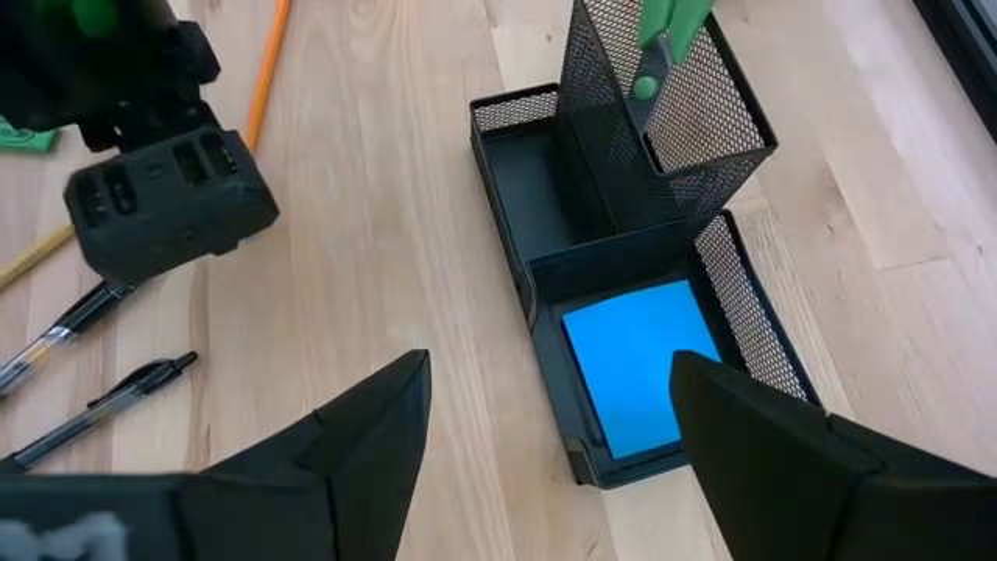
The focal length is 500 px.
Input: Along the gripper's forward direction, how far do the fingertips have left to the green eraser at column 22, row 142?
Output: around 208 millimetres
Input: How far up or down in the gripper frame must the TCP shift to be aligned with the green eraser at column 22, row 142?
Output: up by 30 millimetres
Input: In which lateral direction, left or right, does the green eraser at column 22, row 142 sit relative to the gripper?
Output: left
